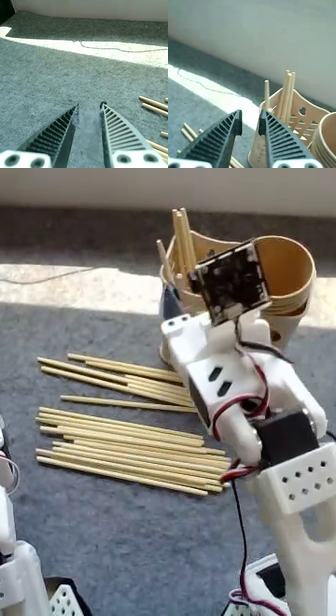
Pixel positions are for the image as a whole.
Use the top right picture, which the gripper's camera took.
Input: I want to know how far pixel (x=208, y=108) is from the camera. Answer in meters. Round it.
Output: 0.38 meters
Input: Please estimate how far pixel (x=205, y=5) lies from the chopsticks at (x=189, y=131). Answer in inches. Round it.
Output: 14 inches
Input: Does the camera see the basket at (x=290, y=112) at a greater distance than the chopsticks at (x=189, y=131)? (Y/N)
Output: N
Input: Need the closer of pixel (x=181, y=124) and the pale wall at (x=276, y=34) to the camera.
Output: Pixel (x=181, y=124)
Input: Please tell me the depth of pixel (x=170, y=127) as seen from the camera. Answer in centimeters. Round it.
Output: 33 centimeters
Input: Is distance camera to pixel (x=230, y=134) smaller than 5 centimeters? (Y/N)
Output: N
